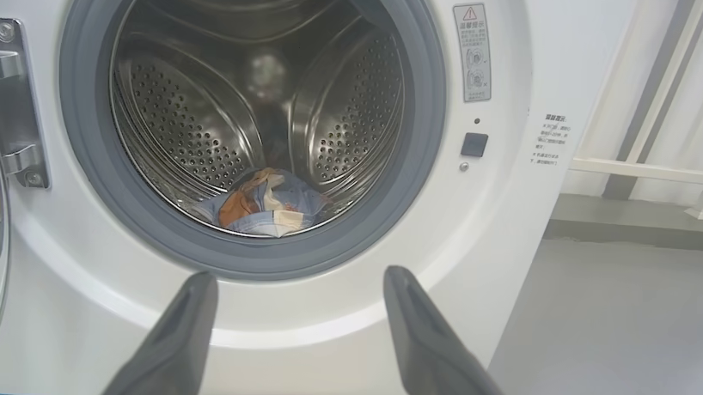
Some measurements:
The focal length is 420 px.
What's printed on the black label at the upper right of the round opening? The label is grey, not black; it has a warning triangle and small diagrams.
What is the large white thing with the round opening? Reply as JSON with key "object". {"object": "front-loading washing machine"}
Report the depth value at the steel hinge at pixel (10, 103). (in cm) 31.6 cm
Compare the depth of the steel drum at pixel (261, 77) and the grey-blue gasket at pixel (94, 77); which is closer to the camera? the grey-blue gasket
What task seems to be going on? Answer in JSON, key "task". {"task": "loading or unloading laundry"}
